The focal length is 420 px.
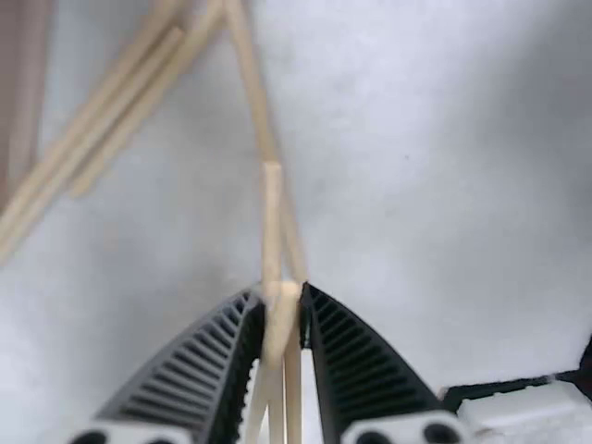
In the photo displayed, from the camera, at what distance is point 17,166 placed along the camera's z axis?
0.161 meters

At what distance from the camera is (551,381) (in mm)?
206

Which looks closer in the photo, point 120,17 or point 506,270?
point 120,17

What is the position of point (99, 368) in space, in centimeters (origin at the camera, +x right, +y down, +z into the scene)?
(-10.1, 7.4, 21.4)

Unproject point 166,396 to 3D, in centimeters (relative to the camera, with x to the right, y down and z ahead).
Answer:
(-2.7, 3.5, 8.6)

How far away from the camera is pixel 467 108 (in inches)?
6.06

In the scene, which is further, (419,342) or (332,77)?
(419,342)

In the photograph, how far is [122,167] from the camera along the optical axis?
0.540 feet

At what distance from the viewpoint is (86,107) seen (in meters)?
0.154

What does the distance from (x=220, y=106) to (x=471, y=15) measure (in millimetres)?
92

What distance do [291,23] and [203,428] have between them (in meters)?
0.124

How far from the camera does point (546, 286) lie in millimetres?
187

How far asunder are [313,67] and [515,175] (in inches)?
3.54

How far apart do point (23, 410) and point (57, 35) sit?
7.92 inches

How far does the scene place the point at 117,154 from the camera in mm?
162

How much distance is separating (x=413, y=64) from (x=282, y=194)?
6.8 centimetres

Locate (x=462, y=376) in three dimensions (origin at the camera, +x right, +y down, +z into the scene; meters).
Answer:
(0.083, 0.077, 0.211)

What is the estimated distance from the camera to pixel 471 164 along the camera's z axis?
0.536ft

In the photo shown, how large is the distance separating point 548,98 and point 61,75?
175 mm

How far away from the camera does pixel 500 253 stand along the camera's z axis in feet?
0.593

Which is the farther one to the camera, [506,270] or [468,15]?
[506,270]
